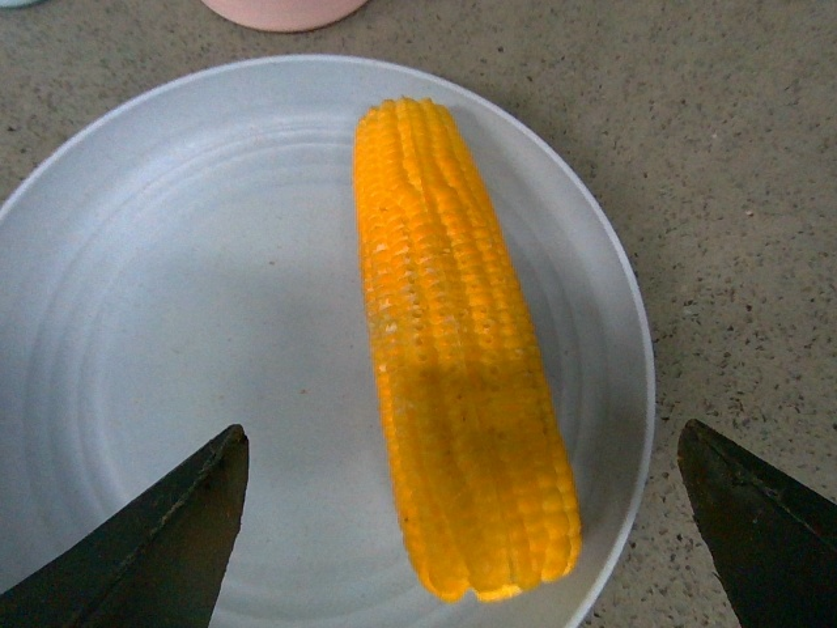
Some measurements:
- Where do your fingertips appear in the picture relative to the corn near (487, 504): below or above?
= above
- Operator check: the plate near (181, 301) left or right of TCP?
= left
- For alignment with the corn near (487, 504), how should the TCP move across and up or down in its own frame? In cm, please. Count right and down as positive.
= 0.9, 3.3
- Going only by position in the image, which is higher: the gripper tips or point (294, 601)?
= the gripper tips
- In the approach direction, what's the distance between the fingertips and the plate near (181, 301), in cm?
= 8.9
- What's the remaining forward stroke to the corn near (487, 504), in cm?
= 1.2
